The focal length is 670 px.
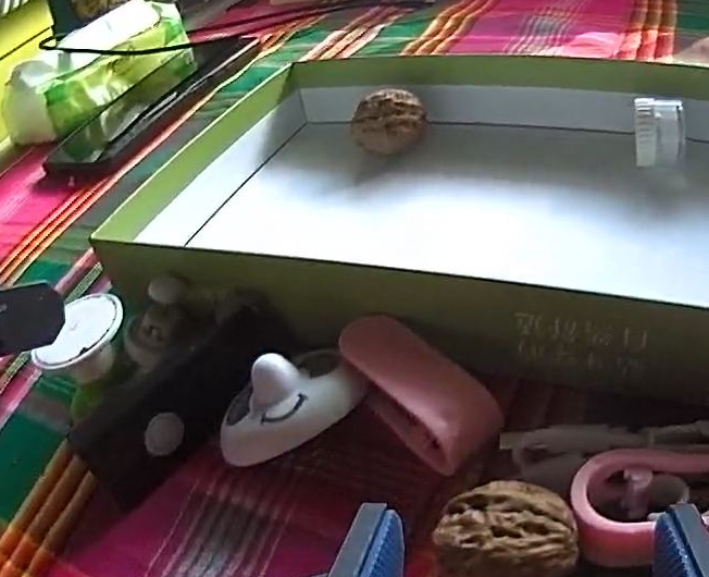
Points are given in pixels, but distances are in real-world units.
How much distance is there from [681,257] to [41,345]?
0.202 metres

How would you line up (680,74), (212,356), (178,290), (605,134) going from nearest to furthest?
1. (212,356)
2. (178,290)
3. (680,74)
4. (605,134)

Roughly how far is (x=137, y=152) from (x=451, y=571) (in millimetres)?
325

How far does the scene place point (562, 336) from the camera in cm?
15.8

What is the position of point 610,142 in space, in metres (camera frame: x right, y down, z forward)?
(0.104, -0.063, 0.260)

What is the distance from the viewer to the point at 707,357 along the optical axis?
141 millimetres

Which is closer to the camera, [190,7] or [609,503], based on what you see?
[609,503]

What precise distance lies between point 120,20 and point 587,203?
15.70 inches

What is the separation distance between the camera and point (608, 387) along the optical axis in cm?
16.3

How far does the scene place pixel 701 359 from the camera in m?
0.143

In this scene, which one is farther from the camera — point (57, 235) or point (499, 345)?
point (57, 235)

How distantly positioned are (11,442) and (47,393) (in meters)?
0.024

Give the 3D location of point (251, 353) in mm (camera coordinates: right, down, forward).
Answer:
(-30, 18, 193)

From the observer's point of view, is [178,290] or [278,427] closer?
[278,427]

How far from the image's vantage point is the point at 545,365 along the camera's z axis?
16.7cm

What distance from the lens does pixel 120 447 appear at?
171mm

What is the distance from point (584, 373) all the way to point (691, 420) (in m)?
0.031

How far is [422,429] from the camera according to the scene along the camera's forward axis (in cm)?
16.7

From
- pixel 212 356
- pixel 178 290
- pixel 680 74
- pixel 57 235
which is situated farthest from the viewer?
pixel 57 235

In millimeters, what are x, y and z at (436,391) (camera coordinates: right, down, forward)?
(19, 24, 156)

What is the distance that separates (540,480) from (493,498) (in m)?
0.020

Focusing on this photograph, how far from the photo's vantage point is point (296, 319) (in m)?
0.197

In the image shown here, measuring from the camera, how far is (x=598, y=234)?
0.217m
